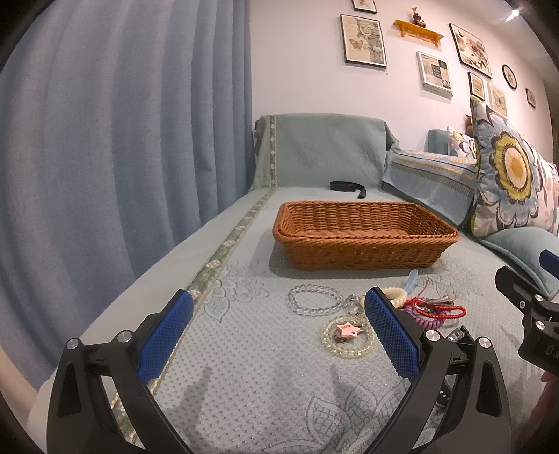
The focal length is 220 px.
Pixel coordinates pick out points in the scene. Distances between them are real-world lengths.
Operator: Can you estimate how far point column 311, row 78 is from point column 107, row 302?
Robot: 1540 mm
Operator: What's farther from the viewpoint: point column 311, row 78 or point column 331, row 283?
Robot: point column 311, row 78
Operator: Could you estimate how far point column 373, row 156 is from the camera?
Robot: 1114 mm
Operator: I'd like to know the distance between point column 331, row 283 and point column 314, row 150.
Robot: 1035 mm
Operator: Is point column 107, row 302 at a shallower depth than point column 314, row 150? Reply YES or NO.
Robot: YES
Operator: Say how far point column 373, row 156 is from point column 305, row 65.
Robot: 775 mm
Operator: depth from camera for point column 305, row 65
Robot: 1124 mm
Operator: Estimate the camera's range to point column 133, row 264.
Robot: 400 mm
